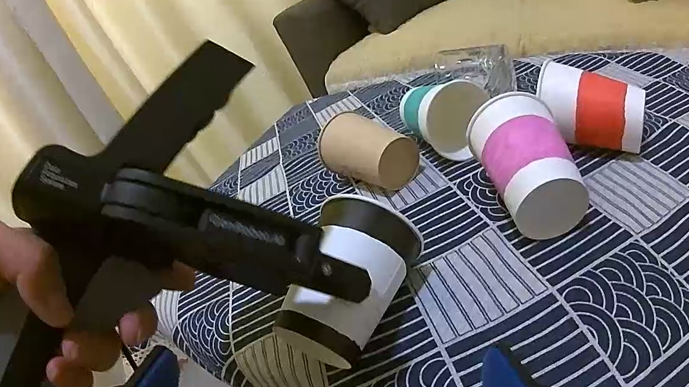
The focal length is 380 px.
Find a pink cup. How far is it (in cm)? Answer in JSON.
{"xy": [514, 139], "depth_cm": 22.1}
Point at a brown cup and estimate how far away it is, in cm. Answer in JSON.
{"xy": [357, 147], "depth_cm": 34.2}
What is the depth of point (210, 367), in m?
0.340
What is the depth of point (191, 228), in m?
0.134
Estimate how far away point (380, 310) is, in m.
0.207
